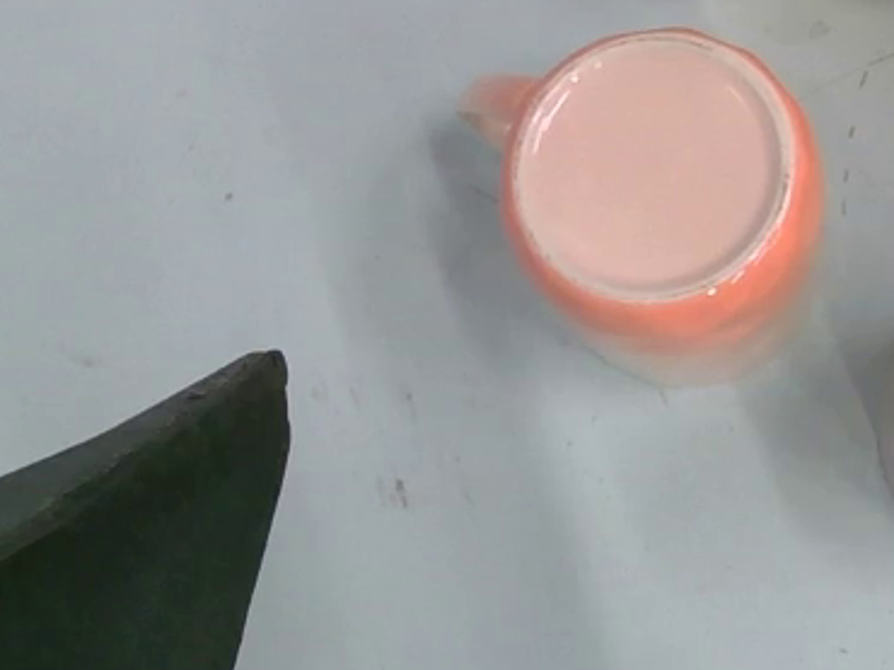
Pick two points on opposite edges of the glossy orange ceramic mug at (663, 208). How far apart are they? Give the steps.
True size ≈ 7.8 cm
Endpoints: (517, 257), (815, 158)
Size in pixels = √((815 − 517)² + (257 − 158)²) = 314 px
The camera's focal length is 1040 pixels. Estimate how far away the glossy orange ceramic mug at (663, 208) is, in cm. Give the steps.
Depth = focal length × true size ÷ size in pixels = 1040 × 7.8 ÷ 314 = 25.8 cm
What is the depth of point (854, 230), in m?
0.335
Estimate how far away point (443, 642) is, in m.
0.325
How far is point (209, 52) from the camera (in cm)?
40.1
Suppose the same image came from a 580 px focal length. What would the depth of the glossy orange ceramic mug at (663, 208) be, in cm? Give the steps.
Depth = focal length × true size ÷ size in pixels = 580 × 7.8 ÷ 314 = 14.4 cm
